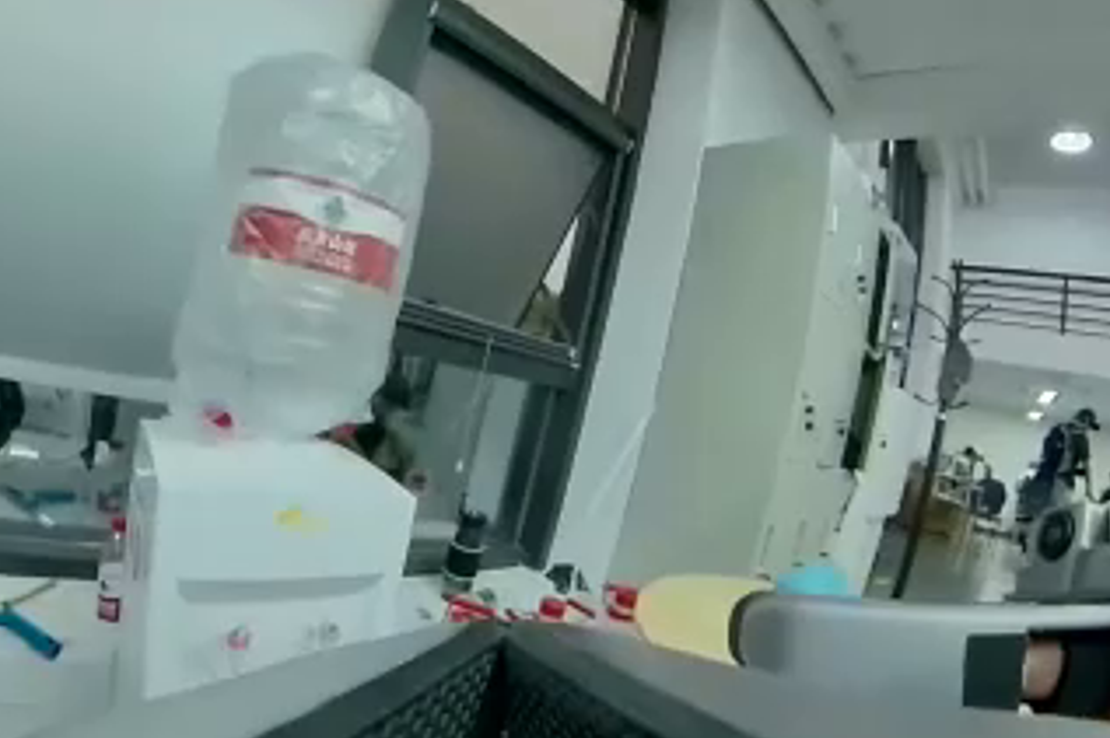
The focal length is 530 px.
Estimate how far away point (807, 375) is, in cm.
122.9
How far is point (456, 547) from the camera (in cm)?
132.5
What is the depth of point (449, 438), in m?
1.771
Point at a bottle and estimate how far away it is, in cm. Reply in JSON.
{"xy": [323, 148], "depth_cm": 53.5}
